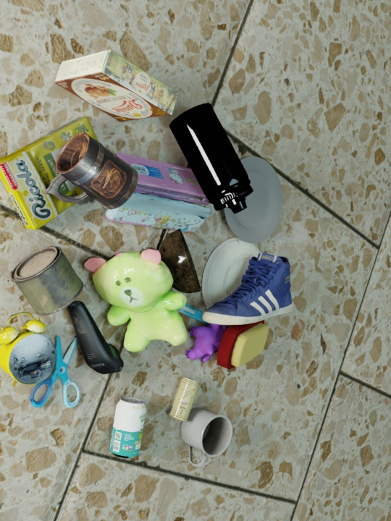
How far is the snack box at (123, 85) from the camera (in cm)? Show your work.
Edge pixels: (75, 58), (170, 115)
True span parallel to the image plane ≈ 17.8 cm
Apparent span = sqrt((170 - 75)^2 + (115 - 58)^2) = 111 px
Focal length ≈ 660 px
Distance from the camera = focal length * true span / apparent span = 660 * 17.8 / 111 = 105.8 cm
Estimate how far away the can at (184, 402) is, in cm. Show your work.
Edge pixels: (191, 379), (177, 419)
True span parallel to the image plane ≈ 8.4 cm
Apparent span = sqrt((191 - 177)^2 + (419 - 379)^2) = 42 px
Distance from the camera = focal length * true span / apparent span = 660 * 8.4 / 42 = 132.0 cm
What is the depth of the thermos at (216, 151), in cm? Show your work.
Edge pixels: (186, 110), (240, 211)
True span parallel to the image plane ≈ 20.8 cm
Apparent span = sqrt((240 - 186)^2 + (211 - 110)^2) = 115 px
Distance from the camera = focal length * true span / apparent span = 660 * 20.8 / 115 = 119.4 cm
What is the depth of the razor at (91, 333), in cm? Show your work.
Edge pixels: (67, 306), (116, 372)
True span parallel to the image plane ≈ 14.3 cm
Apparent span = sqrt((116 - 67)^2 + (372 - 306)^2) = 82 px
Distance from the camera = focal length * true span / apparent span = 660 * 14.3 / 82 = 115.1 cm
